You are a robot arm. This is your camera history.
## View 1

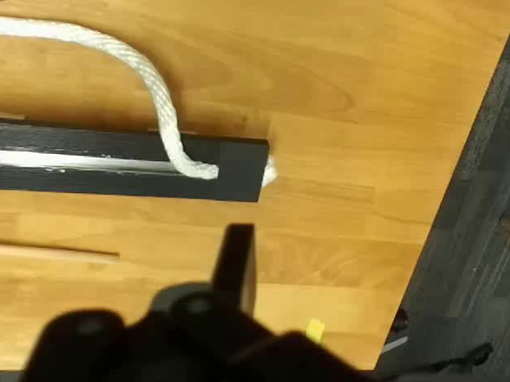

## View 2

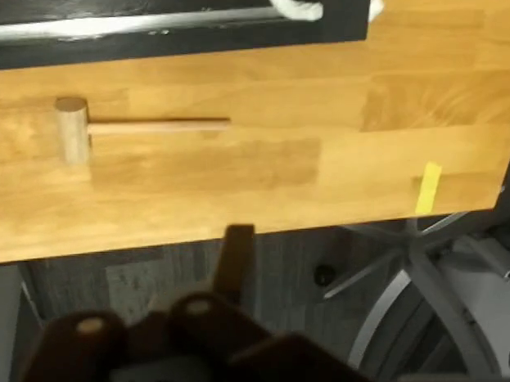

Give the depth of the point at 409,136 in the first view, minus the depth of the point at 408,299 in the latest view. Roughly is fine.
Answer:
-57 cm.
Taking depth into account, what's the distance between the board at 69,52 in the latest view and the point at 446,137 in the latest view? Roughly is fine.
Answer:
46 cm.
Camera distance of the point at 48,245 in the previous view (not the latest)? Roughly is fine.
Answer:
68 cm.
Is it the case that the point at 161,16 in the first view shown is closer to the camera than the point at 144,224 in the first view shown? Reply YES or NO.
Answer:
YES.
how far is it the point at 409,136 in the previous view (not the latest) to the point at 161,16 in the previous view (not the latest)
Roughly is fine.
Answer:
31 cm.
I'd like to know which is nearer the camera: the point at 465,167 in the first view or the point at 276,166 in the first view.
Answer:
The point at 276,166 in the first view.
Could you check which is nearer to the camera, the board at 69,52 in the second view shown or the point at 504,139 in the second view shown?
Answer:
The board at 69,52 in the second view shown.
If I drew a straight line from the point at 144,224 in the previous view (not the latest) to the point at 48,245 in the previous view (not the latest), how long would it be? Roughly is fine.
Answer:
10 cm.
